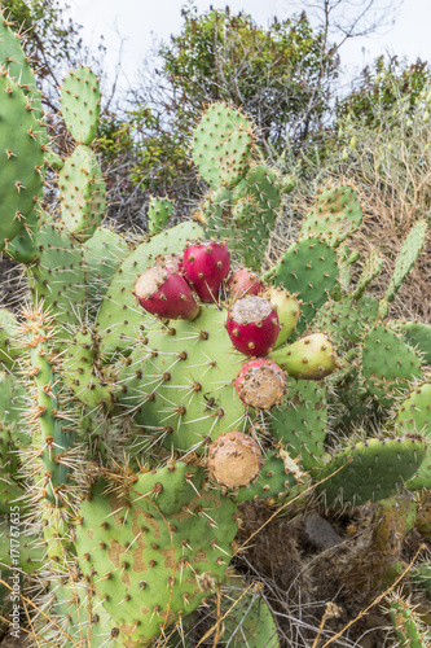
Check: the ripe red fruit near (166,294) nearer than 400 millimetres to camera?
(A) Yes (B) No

B

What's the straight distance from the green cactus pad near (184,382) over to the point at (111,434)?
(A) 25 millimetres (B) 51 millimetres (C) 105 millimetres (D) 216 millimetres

C

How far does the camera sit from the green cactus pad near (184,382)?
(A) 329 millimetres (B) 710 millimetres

B

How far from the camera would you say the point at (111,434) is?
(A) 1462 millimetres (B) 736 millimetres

B

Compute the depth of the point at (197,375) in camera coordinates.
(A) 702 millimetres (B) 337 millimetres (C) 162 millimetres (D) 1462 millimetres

A

